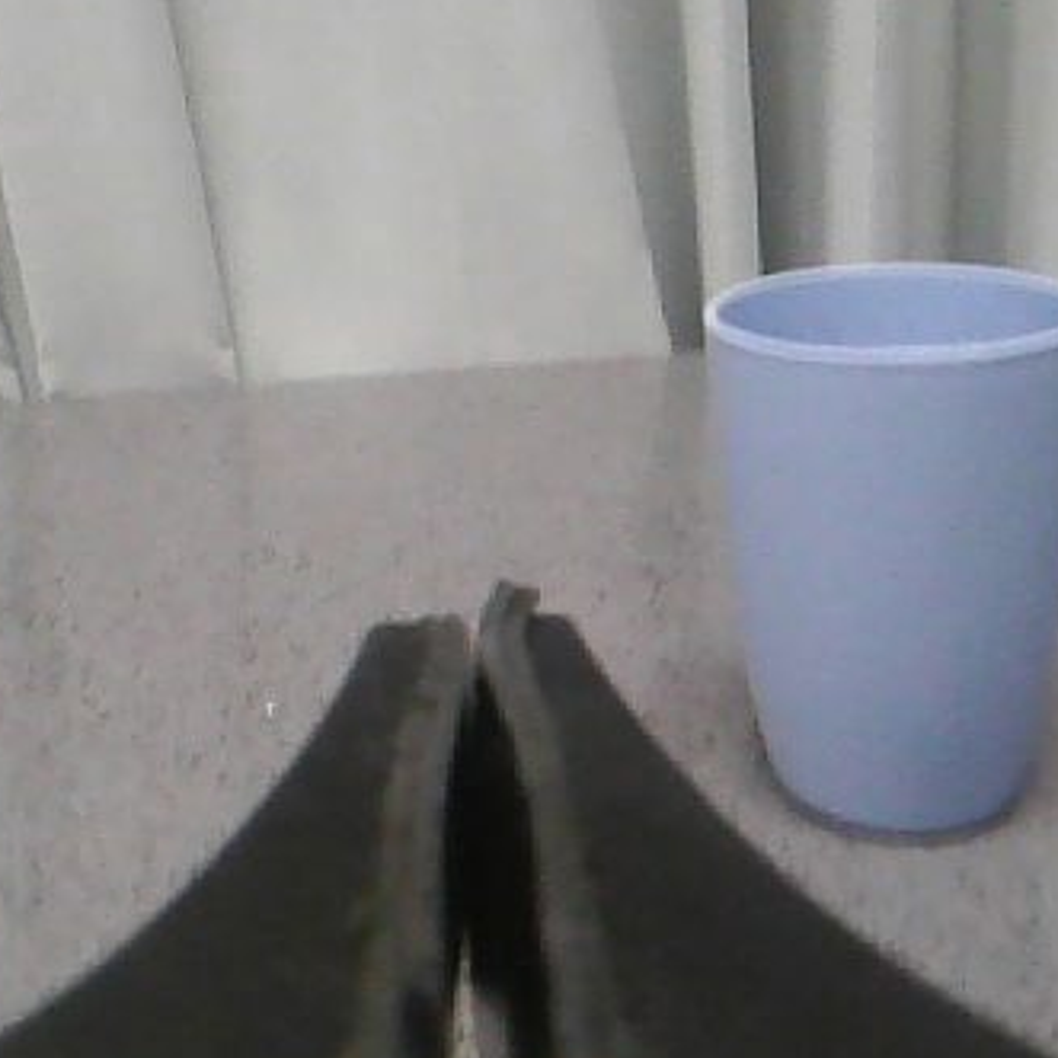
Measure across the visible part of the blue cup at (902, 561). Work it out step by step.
Real size ~ 12.4 cm
Edges: (902, 263), (902, 832)
Size in the image = 832 - 263 = 569 px
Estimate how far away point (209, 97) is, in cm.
68.1
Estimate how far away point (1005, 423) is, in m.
0.29
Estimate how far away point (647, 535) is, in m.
0.50
